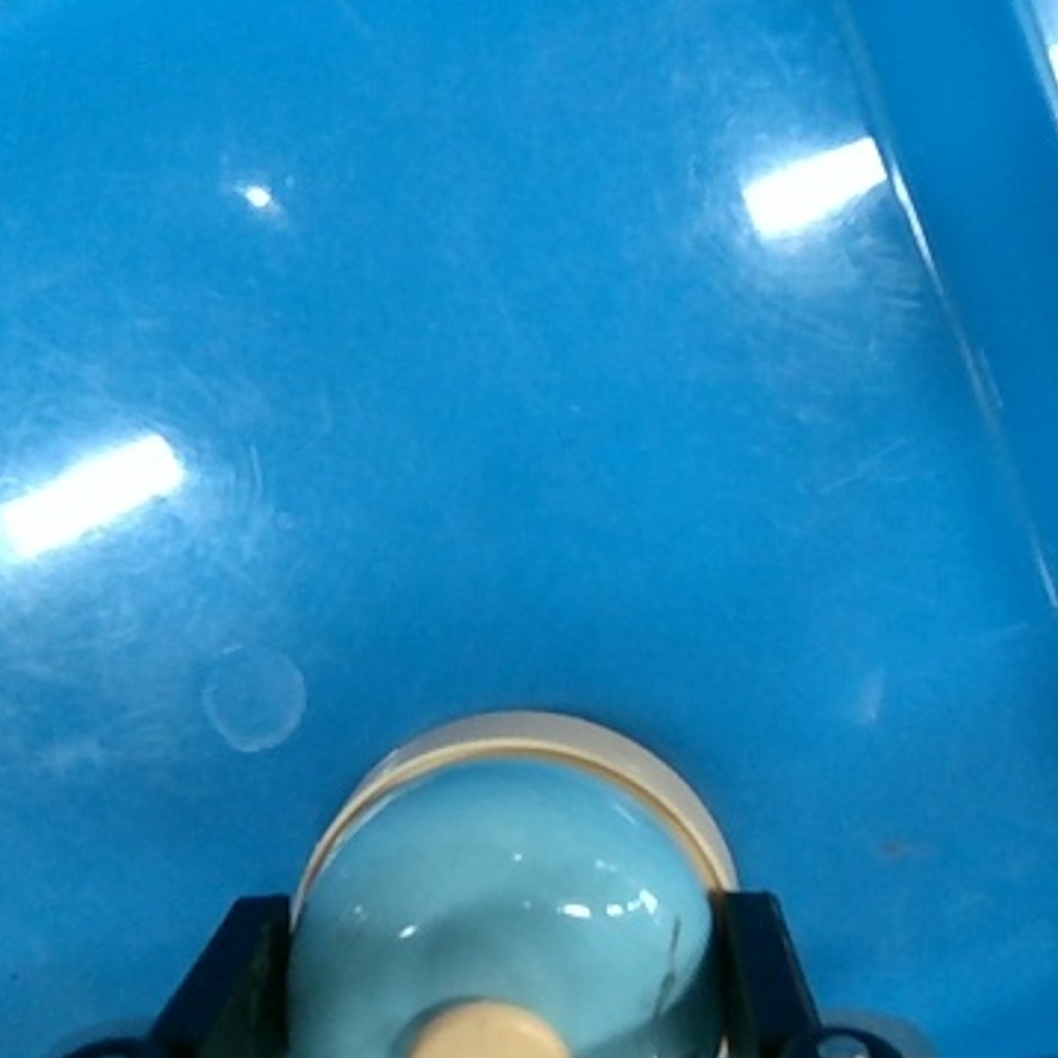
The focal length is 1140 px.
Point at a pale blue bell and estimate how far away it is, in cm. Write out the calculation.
Pixel: (502, 982)
Edge pixels: (291, 996), (712, 944)
Size in the image = √((712 − 291)² + (996 − 944)²) = 424 px
Real size ≈ 5.3 cm
Depth = focal length × real size ÷ size in the image = 1140 × 5.3 ÷ 424 = 14.2 cm
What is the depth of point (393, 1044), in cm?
13.2
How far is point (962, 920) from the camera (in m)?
0.168
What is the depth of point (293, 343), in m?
0.166
